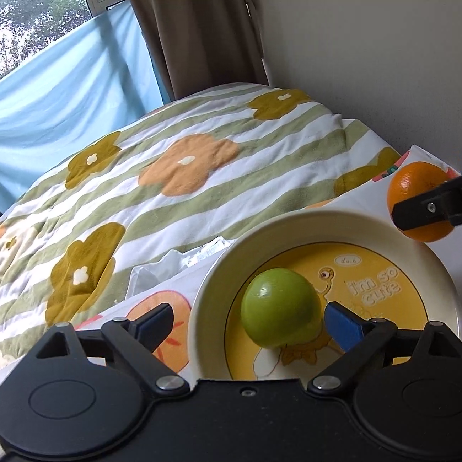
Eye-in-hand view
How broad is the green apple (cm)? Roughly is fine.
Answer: 5 cm
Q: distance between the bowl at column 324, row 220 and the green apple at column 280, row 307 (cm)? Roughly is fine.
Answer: 10 cm
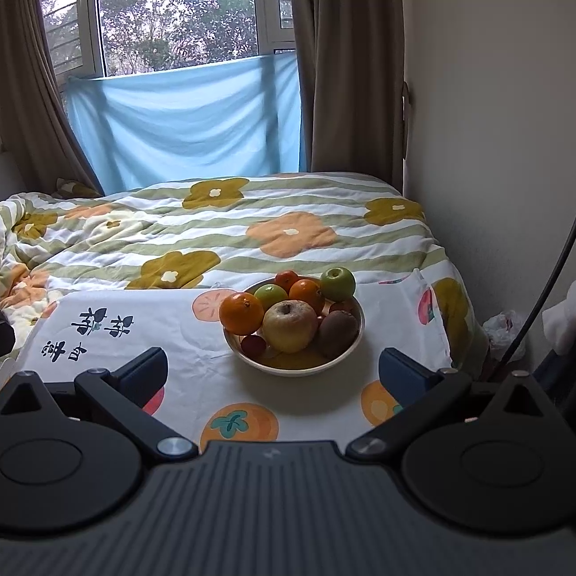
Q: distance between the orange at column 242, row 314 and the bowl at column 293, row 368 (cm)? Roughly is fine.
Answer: 10 cm
